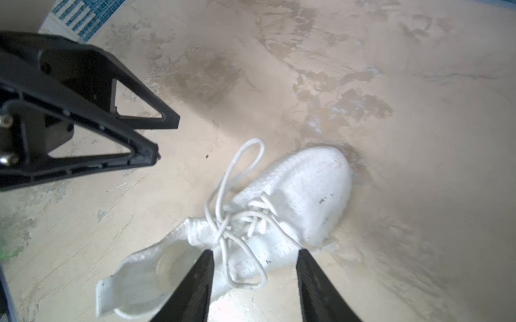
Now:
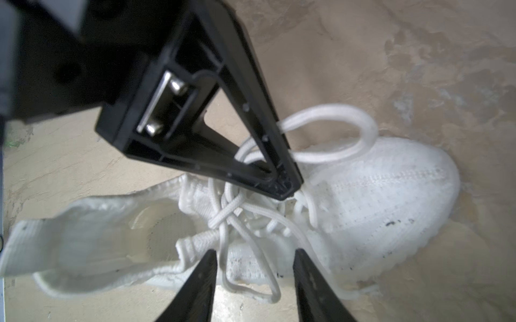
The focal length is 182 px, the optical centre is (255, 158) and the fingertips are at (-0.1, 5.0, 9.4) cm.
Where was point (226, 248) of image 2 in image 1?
[228, 257]
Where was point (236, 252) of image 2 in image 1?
[236, 258]
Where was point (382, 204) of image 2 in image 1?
[314, 191]
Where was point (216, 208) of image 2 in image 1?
[215, 229]
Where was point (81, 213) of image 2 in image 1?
[129, 266]
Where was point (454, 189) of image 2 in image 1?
[347, 168]
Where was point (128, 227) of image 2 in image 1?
[155, 272]
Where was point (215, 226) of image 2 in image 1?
[217, 241]
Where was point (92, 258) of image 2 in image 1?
[143, 293]
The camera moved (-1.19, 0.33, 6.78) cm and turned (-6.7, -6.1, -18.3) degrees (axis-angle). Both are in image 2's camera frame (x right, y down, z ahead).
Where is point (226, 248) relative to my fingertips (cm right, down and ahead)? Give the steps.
In image 1: (228, 257)
Lens distortion: small, but non-square pixels can throw off triangulation
Estimated depth ≈ 10.6 cm
Right of the camera ≈ -1.7 cm
Down from the camera ≈ 4.9 cm
Offset = (right, down, depth) − fingertips = (-1.7, 4.9, 10.6) − (-0.1, 5.0, 9.4) = (-1.6, -0.1, 1.2) cm
If I closed now, would that point be between the fingertips? maybe
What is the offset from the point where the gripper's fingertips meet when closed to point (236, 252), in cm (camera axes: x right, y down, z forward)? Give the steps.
In image 1: (236, 258)
Lens distortion: small, but non-square pixels can throw off triangulation
Estimated depth ≈ 12.6 cm
Right of the camera ≈ -1.3 cm
Down from the camera ≈ 6.1 cm
Offset = (right, down, depth) − fingertips = (-1.3, 6.1, 12.6) − (-0.1, 5.0, 9.4) = (-1.2, 1.1, 3.2) cm
If I closed now, would that point be between the fingertips? no
